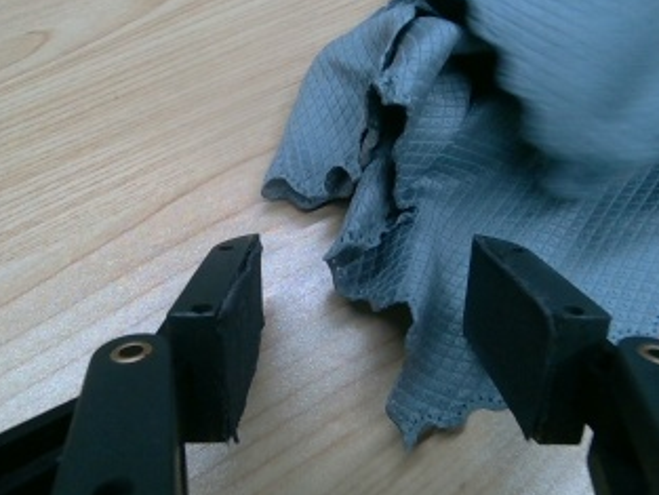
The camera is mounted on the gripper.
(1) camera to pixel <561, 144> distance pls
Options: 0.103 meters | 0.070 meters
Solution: 0.103 meters
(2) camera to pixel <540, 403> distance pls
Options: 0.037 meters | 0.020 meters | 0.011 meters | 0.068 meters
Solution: 0.068 meters
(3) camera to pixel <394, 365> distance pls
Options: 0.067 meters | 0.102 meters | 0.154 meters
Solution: 0.102 meters
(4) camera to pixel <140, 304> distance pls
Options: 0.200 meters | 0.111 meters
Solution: 0.111 meters
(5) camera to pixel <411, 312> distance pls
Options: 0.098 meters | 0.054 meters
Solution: 0.098 meters
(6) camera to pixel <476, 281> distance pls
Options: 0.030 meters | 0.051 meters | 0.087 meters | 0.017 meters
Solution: 0.087 meters
